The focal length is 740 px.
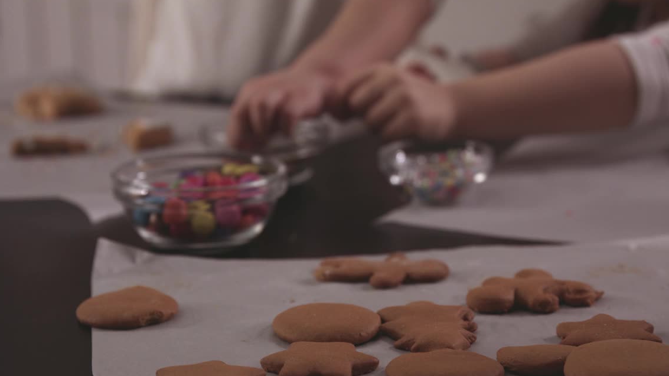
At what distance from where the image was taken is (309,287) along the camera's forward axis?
69 centimetres

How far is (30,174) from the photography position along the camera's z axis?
46.7 inches

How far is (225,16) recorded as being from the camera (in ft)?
7.69

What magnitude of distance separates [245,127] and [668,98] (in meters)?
0.67

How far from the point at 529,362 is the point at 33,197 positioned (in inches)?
30.7

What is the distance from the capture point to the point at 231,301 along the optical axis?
2.15ft

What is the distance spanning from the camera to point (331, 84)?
1.25 meters

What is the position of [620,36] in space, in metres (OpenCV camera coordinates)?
(0.48, -0.25, 1.23)

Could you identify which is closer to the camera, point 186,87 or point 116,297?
point 116,297

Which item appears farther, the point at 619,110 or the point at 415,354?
the point at 619,110

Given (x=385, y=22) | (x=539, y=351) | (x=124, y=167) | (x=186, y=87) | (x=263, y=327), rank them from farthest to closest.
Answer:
1. (x=186, y=87)
2. (x=385, y=22)
3. (x=124, y=167)
4. (x=263, y=327)
5. (x=539, y=351)

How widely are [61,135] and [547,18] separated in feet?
3.58

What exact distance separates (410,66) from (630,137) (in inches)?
16.9

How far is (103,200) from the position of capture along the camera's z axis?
3.32ft

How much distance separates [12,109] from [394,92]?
1046 mm

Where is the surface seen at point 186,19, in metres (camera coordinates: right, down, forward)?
(-0.47, -0.54, 2.38)

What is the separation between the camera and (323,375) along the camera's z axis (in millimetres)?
490

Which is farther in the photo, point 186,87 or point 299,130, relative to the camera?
point 186,87

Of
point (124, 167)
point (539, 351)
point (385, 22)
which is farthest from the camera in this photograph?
point (385, 22)

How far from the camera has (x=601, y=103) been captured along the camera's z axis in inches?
46.1

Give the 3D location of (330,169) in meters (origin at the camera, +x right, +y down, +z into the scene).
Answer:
(-0.01, -0.03, 1.18)

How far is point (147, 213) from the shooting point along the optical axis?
0.79 metres

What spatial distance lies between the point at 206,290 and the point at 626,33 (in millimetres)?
1306
